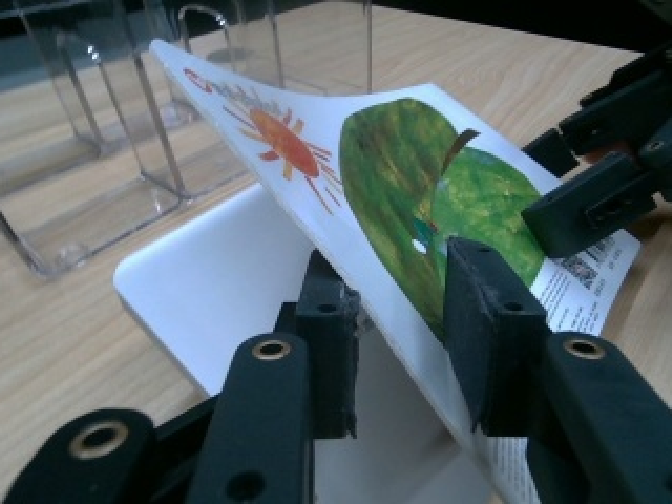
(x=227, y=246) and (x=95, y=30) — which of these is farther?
(x=95, y=30)

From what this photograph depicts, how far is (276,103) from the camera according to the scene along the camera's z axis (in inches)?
5.65

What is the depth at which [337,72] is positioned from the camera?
1.036 feet

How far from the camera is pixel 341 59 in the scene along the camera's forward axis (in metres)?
0.311

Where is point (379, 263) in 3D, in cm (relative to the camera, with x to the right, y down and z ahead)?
(1.1, 0.3, 11.2)

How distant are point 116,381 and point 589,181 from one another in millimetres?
190

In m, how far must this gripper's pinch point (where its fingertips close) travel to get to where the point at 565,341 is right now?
0.049

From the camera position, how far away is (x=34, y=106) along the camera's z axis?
1.287 feet

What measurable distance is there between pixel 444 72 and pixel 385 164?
29.9 cm

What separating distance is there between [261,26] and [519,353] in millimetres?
246

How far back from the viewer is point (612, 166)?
153mm

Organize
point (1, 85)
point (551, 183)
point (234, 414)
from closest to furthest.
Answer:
point (234, 414), point (551, 183), point (1, 85)

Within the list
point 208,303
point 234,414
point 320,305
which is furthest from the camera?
point 208,303

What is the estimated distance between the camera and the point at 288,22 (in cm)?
27.3

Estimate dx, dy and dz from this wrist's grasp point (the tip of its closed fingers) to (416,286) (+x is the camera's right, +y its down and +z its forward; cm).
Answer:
(0.6, 0.1, 0.3)

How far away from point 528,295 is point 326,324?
3.5 centimetres

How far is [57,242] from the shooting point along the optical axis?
0.246 m

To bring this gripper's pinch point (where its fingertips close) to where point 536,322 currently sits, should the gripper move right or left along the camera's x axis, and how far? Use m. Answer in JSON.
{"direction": "right", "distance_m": 0.018}

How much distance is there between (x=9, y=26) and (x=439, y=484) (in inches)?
72.87

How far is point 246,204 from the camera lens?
16.8 centimetres

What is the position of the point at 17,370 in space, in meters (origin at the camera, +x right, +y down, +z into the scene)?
(-0.127, 0.047, 0.186)

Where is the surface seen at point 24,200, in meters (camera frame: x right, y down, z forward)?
(-0.187, -0.031, 0.281)

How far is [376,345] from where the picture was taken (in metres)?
0.167

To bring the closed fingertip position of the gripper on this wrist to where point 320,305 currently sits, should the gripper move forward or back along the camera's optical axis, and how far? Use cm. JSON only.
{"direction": "back", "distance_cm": 3.3}

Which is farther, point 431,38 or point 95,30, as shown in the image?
point 431,38

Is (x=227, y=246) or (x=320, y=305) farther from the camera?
(x=227, y=246)
